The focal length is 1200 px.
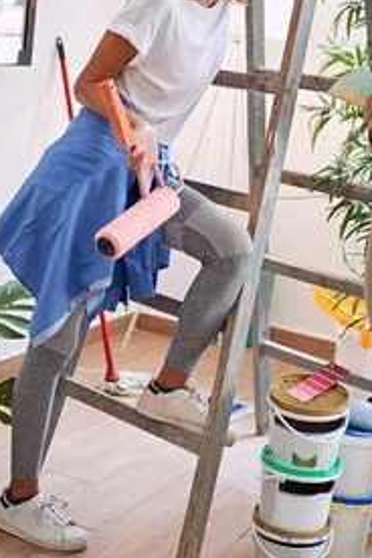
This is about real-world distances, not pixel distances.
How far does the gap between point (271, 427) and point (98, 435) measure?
36.9 inches

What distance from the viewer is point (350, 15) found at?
377cm

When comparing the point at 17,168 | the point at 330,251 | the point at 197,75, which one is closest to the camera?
the point at 197,75

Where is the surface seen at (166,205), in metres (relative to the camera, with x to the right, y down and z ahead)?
(-0.04, -0.15, 2.42)

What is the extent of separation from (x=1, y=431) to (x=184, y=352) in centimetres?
96

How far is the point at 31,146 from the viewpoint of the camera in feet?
12.3

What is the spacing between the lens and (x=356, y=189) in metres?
3.04

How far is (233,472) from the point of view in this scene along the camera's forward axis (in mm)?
3348

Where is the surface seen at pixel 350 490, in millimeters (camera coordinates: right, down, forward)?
(390, 499, 2823)

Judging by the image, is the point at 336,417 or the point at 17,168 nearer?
the point at 336,417

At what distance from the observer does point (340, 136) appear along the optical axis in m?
4.31

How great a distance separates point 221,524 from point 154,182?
0.94 m

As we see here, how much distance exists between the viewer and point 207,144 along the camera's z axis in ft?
14.8

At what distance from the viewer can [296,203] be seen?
173 inches

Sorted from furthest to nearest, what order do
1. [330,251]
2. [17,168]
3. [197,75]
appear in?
[330,251] → [17,168] → [197,75]

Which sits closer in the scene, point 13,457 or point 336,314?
point 13,457

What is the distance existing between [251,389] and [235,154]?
95cm

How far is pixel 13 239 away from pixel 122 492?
883mm

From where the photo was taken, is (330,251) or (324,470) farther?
(330,251)

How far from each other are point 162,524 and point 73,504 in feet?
0.77

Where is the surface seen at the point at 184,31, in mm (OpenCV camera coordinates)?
(-2, -502, 2415)

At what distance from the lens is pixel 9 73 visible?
3.56 m

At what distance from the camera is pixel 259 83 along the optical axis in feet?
9.32
